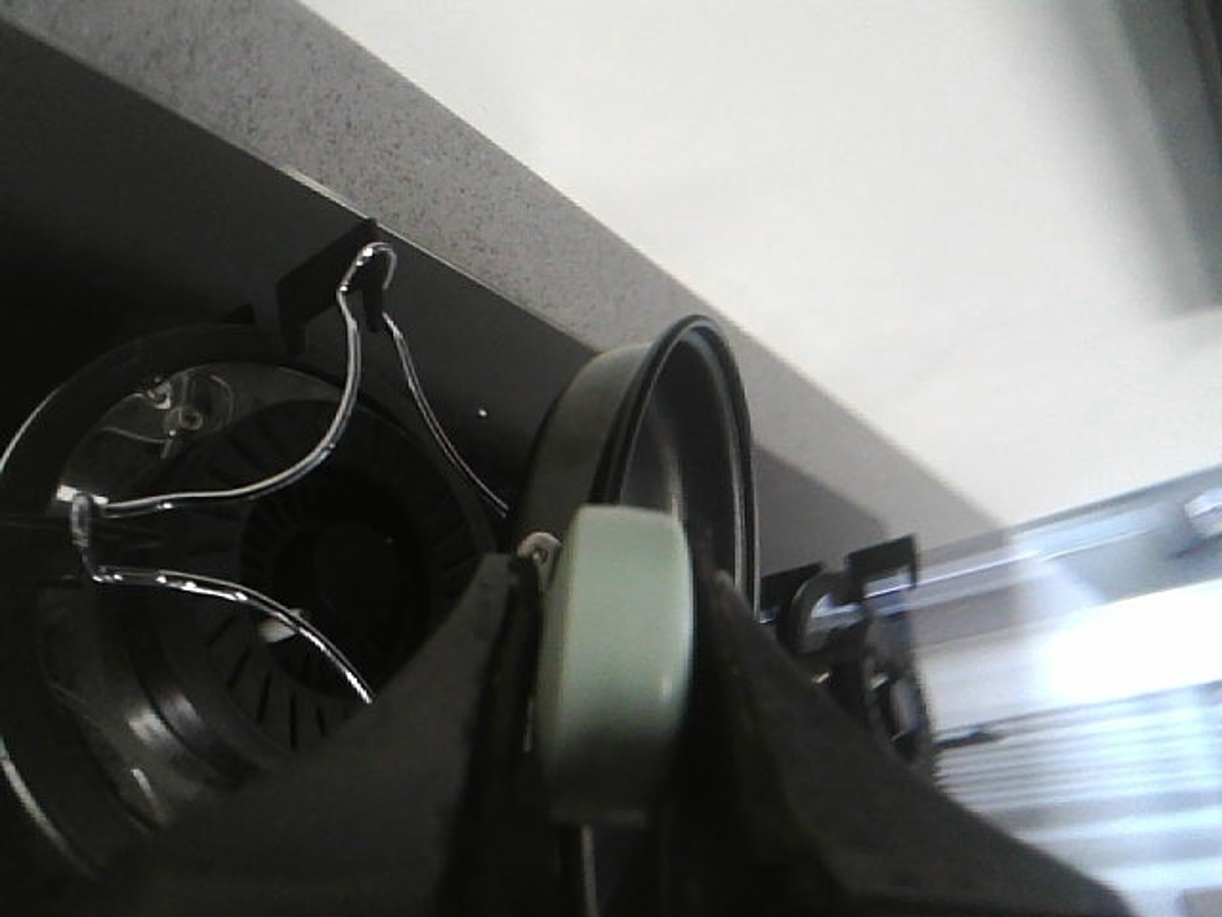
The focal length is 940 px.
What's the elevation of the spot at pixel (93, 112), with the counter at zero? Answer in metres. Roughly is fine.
0.00
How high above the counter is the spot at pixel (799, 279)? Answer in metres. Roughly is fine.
0.06
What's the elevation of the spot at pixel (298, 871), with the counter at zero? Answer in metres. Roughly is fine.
0.21
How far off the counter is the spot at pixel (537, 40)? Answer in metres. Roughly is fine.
0.06
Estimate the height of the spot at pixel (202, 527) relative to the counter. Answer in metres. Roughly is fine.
0.04
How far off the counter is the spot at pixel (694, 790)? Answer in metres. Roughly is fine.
0.21
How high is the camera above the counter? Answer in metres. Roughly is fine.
0.27
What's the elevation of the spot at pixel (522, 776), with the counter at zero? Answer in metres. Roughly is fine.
0.20
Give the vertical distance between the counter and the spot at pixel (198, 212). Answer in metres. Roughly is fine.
0.00
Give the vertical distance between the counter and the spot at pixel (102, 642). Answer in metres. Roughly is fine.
0.02
